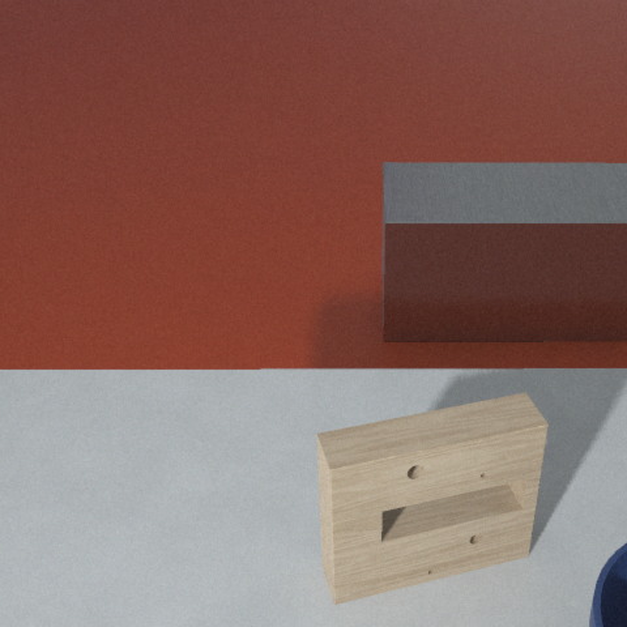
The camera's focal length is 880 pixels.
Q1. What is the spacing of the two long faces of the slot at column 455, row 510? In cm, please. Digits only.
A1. 3

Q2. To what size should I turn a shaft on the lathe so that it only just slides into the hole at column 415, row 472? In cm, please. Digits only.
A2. 1

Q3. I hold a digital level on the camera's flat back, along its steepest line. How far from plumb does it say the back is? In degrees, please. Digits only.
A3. 33

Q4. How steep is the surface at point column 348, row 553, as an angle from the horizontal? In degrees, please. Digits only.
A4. 90

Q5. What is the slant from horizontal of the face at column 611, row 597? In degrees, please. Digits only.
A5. 84

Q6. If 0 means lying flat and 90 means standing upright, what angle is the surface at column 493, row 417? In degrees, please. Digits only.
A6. 0

